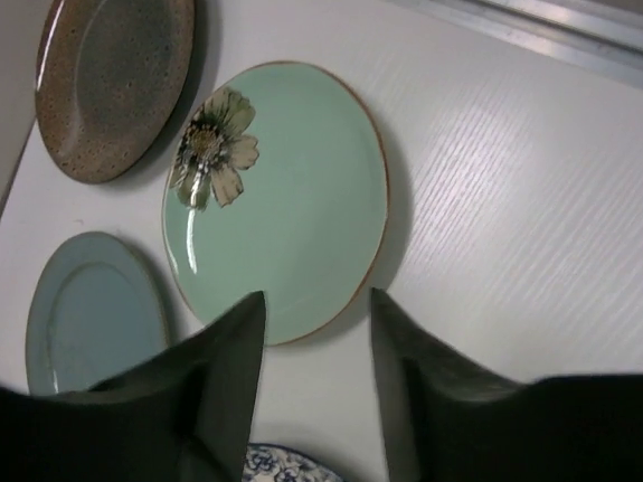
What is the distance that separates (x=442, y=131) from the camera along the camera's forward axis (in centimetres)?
26.6

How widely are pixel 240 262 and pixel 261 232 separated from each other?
29 mm

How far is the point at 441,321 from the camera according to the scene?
0.26 meters

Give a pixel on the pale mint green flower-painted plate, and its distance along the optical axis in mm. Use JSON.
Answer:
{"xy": [286, 206], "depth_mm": 321}

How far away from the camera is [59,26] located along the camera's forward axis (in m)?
0.47

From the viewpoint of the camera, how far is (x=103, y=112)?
1.417 feet

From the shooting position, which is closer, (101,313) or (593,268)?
(593,268)

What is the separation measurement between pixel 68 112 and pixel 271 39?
25.2cm

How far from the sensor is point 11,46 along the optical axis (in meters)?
0.51

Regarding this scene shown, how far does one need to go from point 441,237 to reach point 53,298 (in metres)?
0.40

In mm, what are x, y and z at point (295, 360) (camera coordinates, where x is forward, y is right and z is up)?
(309, -18, -84)

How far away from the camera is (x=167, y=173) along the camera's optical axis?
39.1 cm

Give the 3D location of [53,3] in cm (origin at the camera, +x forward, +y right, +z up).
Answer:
(46.8, -28.2, 24.9)

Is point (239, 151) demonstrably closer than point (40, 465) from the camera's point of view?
No

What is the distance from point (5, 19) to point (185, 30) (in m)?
0.28

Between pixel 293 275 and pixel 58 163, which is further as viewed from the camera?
pixel 58 163

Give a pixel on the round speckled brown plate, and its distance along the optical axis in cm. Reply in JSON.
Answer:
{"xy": [113, 72], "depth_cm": 42.7}

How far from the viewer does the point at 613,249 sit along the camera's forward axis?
0.22 meters

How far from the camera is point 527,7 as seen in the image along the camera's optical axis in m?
0.25
